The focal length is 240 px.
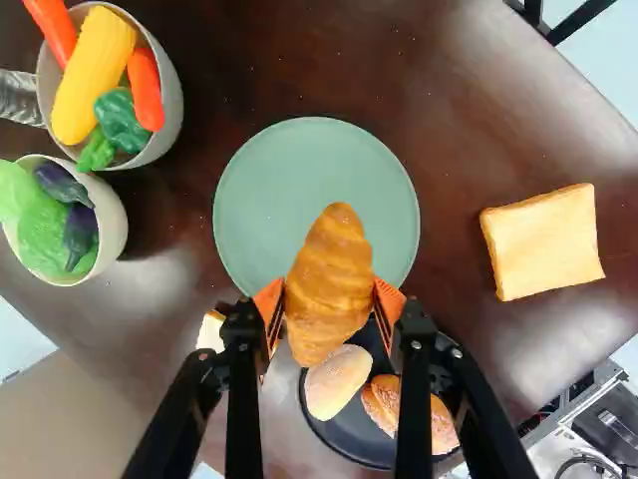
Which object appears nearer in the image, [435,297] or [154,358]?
[435,297]

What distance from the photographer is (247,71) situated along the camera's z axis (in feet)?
0.932

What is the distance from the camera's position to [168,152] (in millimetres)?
319

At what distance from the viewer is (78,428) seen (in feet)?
1.741

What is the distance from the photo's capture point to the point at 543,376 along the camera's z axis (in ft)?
1.040

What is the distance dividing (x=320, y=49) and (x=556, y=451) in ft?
3.164

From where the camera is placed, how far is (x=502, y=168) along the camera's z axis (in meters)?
0.268

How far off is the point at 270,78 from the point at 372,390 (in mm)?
413

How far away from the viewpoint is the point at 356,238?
0.528 feet

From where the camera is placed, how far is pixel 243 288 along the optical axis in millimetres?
327

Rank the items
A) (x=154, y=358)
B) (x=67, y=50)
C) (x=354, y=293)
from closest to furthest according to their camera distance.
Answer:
1. (x=354, y=293)
2. (x=67, y=50)
3. (x=154, y=358)

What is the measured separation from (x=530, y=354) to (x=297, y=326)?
0.334 m

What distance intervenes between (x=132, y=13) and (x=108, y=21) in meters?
0.103

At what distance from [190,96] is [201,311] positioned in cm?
29.8

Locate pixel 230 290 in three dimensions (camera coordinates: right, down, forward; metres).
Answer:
(-0.144, 0.061, 0.348)

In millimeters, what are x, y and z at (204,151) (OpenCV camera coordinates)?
(-163, -129, 312)

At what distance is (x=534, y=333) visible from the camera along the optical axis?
1.004 ft

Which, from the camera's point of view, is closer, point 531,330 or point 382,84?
point 382,84

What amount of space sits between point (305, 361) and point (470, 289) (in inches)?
9.01

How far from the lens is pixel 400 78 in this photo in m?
0.260

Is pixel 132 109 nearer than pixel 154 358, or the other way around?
pixel 132 109

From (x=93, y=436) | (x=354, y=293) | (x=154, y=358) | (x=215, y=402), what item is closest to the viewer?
(x=215, y=402)

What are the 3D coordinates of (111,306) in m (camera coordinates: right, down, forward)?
(-0.356, 0.094, 0.383)
